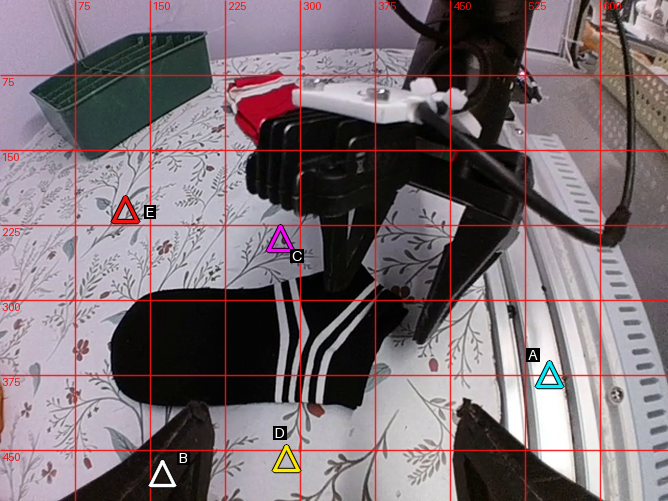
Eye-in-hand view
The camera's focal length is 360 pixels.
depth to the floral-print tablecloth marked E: 30 centimetres
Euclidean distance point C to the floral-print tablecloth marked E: 17 centimetres
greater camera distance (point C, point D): point C
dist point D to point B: 12 centimetres
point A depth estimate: 17 centimetres
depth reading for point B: 6 centimetres
